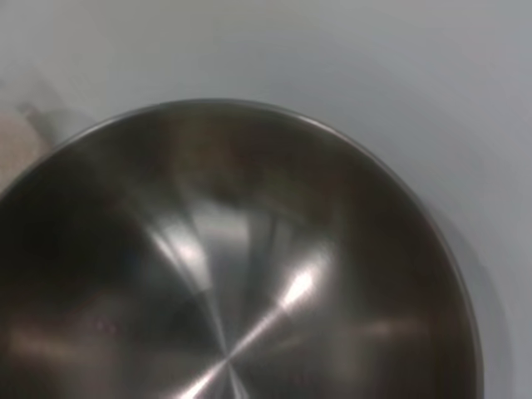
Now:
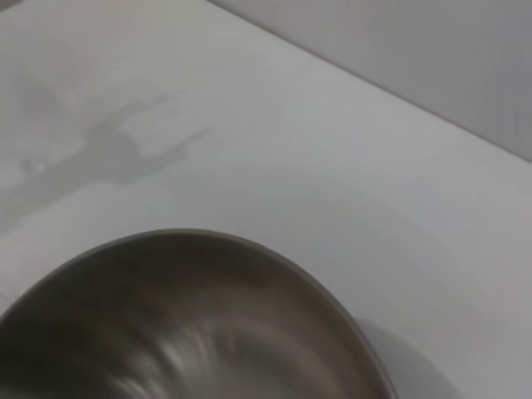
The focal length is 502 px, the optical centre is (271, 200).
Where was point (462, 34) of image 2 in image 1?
out of view
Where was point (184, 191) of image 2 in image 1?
out of view
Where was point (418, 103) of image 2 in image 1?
out of view
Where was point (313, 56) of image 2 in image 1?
out of view
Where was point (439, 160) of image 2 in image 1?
out of view
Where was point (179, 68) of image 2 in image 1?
out of view
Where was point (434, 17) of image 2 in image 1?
out of view
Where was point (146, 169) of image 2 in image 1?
out of view
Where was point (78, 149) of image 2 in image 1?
out of view
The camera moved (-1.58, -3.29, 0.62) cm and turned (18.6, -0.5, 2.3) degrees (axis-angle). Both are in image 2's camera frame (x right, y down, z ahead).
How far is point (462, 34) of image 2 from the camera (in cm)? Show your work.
In image 1: out of view, so can't triangulate
Estimated depth ≈ 39.9 cm
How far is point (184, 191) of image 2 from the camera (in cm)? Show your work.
In image 1: out of view, so can't triangulate
Estimated depth ≈ 44.4 cm
